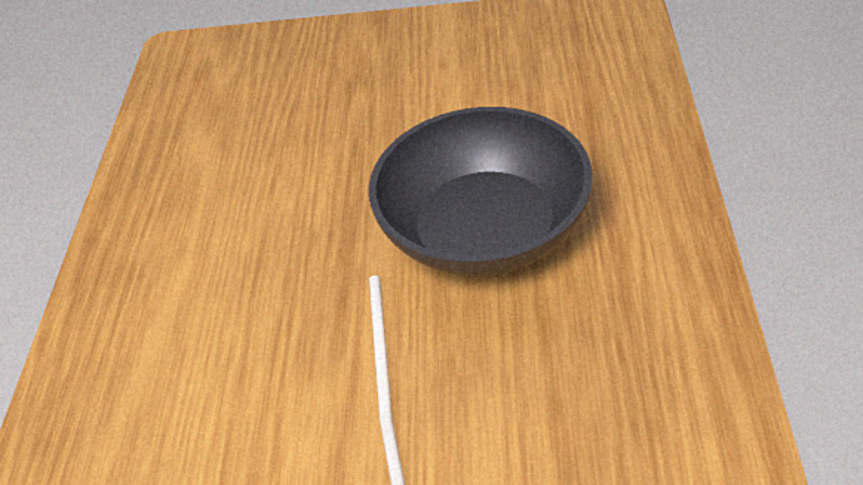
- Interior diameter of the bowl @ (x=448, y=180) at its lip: 3.7 inches
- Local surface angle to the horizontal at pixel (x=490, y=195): 0°
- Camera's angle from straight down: 44°
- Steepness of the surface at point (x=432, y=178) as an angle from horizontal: 45°
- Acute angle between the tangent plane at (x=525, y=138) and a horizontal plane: 62°
